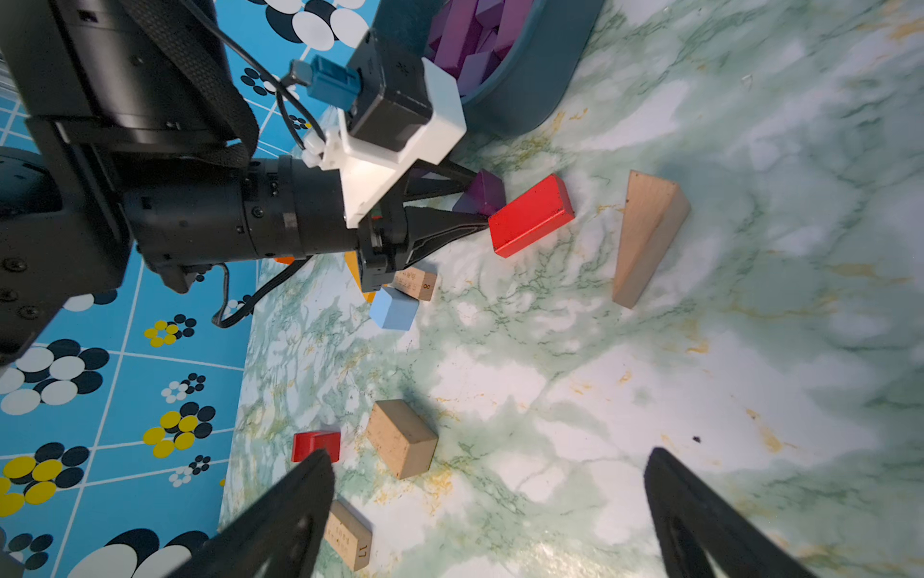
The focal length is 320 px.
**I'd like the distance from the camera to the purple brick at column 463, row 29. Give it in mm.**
258 millimetres.

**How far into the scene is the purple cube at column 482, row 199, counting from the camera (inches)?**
10 inches.

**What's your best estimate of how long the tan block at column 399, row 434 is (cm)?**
6 centimetres.

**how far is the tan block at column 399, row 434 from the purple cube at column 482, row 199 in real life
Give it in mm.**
179 millimetres.

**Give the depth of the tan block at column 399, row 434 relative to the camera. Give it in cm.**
24 centimetres.

